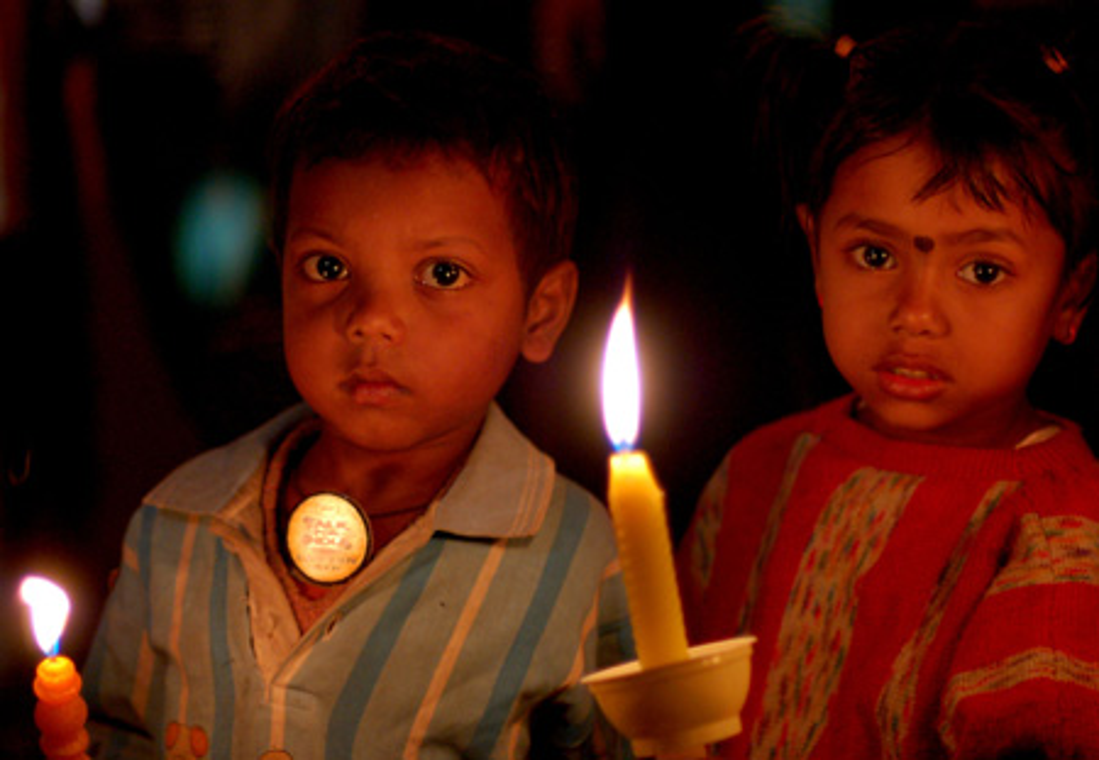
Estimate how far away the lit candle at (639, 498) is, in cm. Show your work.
Edges: (610, 321), (665, 664)
True span: about 14.1 cm
Apparent span = sqrt((665 - 610)^2 + (664 - 321)^2) = 347 px
Focal length: about 4740 px
Distance = focal length * true span / apparent span = 4740 * 14.1 / 347 = 192.6 cm
